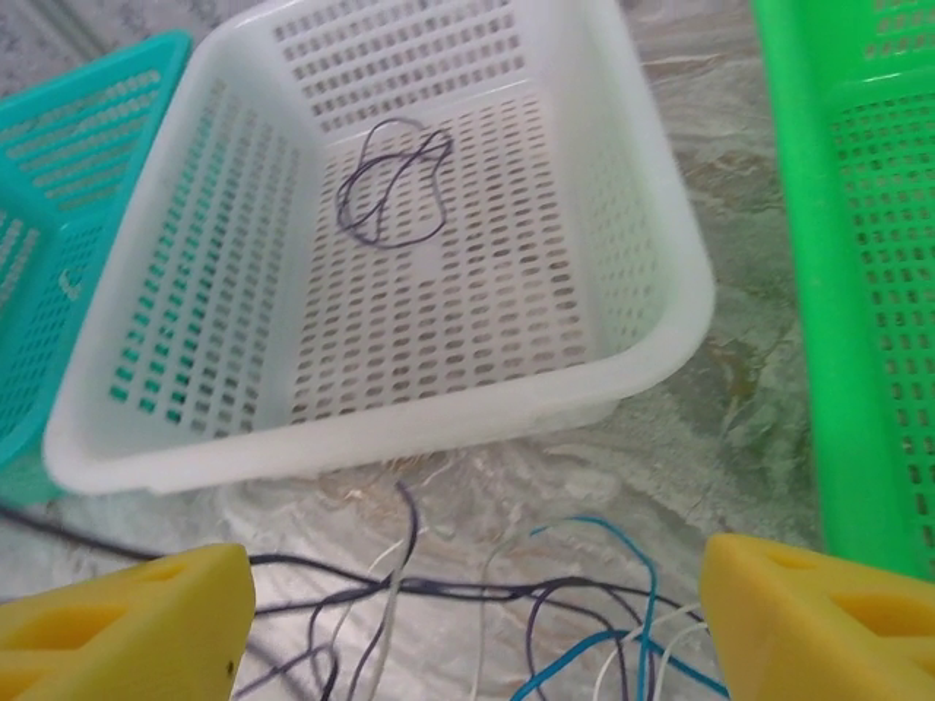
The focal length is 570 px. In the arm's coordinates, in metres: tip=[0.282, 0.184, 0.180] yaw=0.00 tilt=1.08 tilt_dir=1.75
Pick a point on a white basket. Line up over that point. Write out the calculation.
White basket: pixel (254, 343)
Going straight down, the gripper lands at: (611, 669)
Gap right in the image ≈ -0.177 m
Gap up in the image ≈ 0.175 m
Image right, in the arm's axes = (cos(yaw), sin(yaw)) = (cos(0.00), sin(0.00)) = (1.000, 0.000)
Image up, in the arm's axes = (-sin(yaw), cos(yaw)) = (0.000, 1.000)
Move = gap right × image right + gap up × image up = -0.177 × (1.000, 0.000) + 0.175 × (0.000, 1.000) = (-0.177, 0.175) m
Goal = tip + move = (0.282, 0.184) + (-0.177, 0.175) = (0.105, 0.359) m
Distance to move = √((-0.177)² + 0.175²) = 0.249 m
Lined up before moving (within 0.02 m)? 0.249 ≥ 0.02, so no
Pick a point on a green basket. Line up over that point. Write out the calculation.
Green basket: pixel (849, 62)
Going straight down, the gripper lands at: (611, 669)
Gap right in the image ≈ 0.178 m
Gap up in the image ≈ 0.279 m
Image right, in the arm's axes = (cos(yaw), sin(yaw)) = (cos(0.00), sin(0.00)) = (1.000, 0.000)
Image up, in the arm's axes = (-sin(yaw), cos(yaw)) = (0.000, 1.000)
Move = gap right × image right + gap up × image up = 0.178 × (1.000, 0.000) + 0.279 × (0.000, 1.000) = (0.178, 0.279) m
Goal = tip + move = (0.282, 0.184) + (0.178, 0.279) = (0.460, 0.463) m
Distance to move = √(0.178² + 0.279²) = 0.331 m
Lined up before moving (within 0.02 m)? 0.331 ≥ 0.02, so no
